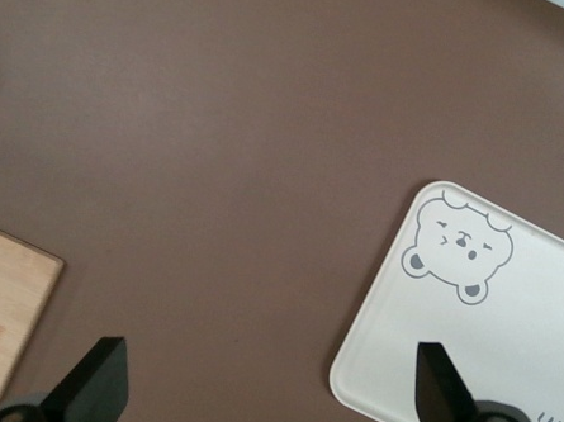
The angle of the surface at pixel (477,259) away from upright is 89 deg.
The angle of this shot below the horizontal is 88 deg.
